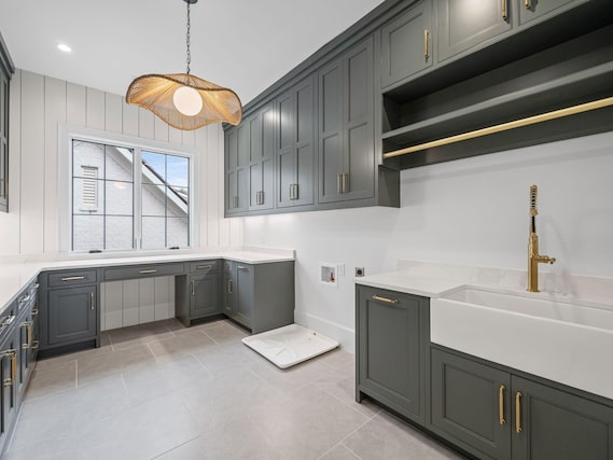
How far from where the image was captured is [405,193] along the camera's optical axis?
2.58 meters

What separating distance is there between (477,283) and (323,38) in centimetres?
242

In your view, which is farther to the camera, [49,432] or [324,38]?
[324,38]

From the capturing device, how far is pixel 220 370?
8.68 feet

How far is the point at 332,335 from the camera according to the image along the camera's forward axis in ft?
10.6

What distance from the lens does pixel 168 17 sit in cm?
244

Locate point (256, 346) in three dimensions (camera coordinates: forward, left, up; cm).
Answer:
(308, 51, -120)

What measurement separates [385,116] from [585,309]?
1.76 metres

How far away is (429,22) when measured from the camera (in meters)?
2.01

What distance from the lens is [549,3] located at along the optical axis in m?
1.52

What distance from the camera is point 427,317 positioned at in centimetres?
170

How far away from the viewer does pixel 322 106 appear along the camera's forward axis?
9.45ft

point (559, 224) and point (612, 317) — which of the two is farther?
point (559, 224)

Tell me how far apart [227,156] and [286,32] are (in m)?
2.31

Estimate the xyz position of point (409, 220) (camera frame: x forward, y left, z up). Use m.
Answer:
(2.55, -0.89, 0.08)

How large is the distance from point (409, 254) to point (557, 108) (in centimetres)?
137

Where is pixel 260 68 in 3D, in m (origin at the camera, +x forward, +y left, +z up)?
(3.22, 0.50, 1.74)

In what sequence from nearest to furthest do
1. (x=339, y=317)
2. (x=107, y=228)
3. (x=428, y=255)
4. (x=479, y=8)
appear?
(x=479, y=8)
(x=428, y=255)
(x=339, y=317)
(x=107, y=228)

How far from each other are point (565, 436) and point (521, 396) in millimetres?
182

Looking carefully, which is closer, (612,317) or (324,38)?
(612,317)

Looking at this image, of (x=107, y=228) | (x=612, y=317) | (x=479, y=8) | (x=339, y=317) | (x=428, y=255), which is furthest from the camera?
(x=107, y=228)

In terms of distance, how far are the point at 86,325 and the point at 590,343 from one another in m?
3.93

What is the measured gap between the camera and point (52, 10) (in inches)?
93.9
